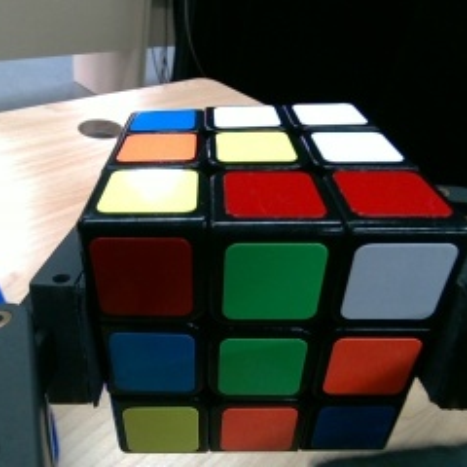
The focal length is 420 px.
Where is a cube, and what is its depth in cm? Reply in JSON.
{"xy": [269, 283], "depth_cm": 7.1}
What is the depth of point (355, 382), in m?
0.082
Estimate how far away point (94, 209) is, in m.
0.069
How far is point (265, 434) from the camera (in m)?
0.091
